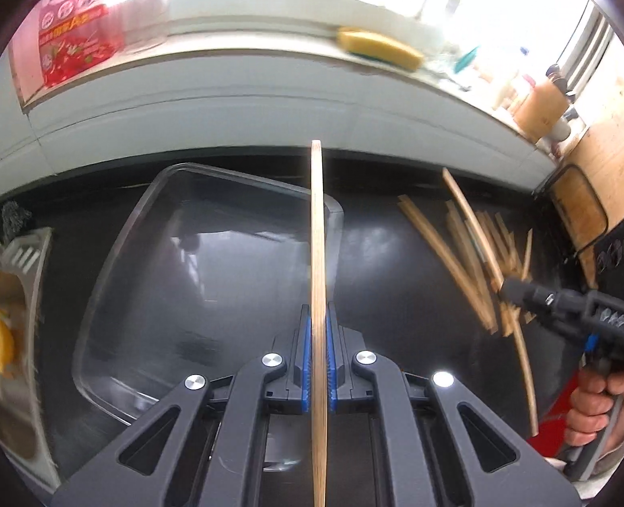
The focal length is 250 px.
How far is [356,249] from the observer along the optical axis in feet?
0.982

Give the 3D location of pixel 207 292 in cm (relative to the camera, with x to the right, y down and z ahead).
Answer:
(-10.5, 3.9, 23.1)

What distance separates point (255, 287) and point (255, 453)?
20.6 cm

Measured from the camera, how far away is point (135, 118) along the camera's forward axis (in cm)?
18.7

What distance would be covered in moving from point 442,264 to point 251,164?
297 mm

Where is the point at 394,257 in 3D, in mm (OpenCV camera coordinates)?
(106, 5, 307)

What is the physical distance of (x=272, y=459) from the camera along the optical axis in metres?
0.165

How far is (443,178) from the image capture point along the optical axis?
15.11 inches

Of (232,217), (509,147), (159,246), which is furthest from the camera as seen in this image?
(509,147)

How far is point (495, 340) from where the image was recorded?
28.4cm

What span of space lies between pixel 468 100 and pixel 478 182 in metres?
0.204

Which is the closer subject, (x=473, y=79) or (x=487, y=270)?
(x=473, y=79)

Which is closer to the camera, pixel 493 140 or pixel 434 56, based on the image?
pixel 434 56

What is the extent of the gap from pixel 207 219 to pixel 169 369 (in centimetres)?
17.0

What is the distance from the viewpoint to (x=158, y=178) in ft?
0.762

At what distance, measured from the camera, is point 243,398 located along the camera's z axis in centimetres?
6.1

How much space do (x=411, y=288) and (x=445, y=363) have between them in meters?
0.108

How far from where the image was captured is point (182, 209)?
0.257 metres

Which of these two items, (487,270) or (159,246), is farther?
(487,270)

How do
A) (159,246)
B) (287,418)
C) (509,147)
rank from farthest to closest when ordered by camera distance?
(509,147) → (159,246) → (287,418)

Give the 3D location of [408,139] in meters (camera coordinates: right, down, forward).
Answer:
(0.139, -0.164, 0.308)

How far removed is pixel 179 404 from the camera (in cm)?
5.5

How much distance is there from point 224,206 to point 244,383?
239 millimetres
